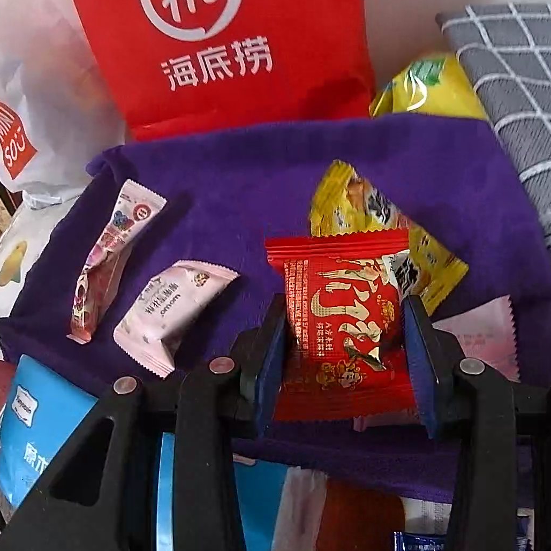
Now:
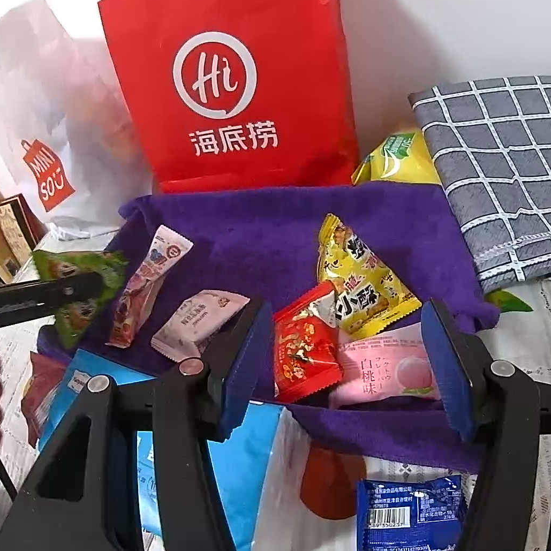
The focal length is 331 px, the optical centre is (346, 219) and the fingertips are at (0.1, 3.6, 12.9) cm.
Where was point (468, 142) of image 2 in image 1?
[515, 70]
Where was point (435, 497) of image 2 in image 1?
out of view
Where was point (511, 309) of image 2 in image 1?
out of view
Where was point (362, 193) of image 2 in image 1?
[384, 127]
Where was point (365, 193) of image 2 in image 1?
[388, 128]
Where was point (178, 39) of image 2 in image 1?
out of view
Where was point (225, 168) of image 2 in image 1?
[207, 104]
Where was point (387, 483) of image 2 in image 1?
[436, 538]
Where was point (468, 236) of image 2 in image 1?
[530, 187]
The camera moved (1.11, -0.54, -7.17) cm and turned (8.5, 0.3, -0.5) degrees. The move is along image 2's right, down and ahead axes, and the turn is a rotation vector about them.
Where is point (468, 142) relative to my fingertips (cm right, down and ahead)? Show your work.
Same point in image 1: (515, 70)
Lens distortion: too large to triangulate
Depth ~ 29.7 cm
Right of the camera ~ 11.7 cm
Down from the camera ~ -7.4 cm
From the fingertips = (right, down, depth) - fingertips = (11.7, -7.4, 29.7) - (0.1, 3.6, 12.9) = (11.6, -11.0, 16.8) cm
Would the fingertips close on that exact spot? no
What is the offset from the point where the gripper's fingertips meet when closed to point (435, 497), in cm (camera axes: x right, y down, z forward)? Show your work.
Same point in image 1: out of view, so can't triangulate
Depth ~ 11.7 cm
Right of the camera ~ 4.4 cm
Down from the camera ~ 13.9 cm
From the fingertips = (right, down, depth) - fingertips = (4.4, 13.9, 11.7) - (0.1, 3.6, 12.9) = (4.3, 10.3, -1.2) cm
Would the fingertips close on that exact spot? no
